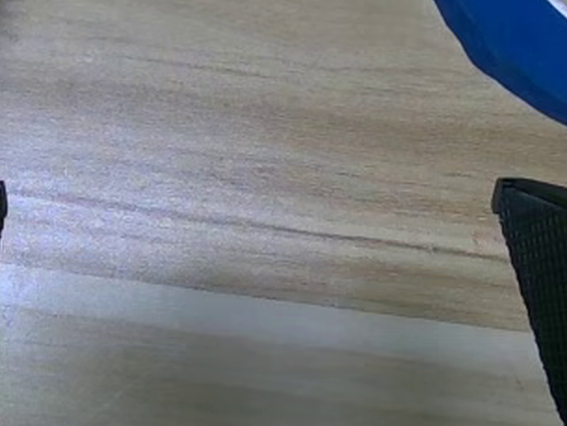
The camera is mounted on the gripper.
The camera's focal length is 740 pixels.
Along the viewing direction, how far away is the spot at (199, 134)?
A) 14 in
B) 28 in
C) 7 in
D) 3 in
C) 7 in
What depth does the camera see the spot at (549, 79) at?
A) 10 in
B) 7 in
B) 7 in
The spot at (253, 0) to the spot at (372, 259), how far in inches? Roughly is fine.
3 in
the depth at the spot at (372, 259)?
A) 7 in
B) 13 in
A) 7 in
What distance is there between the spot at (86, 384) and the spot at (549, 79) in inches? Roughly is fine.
5 in
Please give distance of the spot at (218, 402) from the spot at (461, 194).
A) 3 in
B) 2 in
A) 3 in
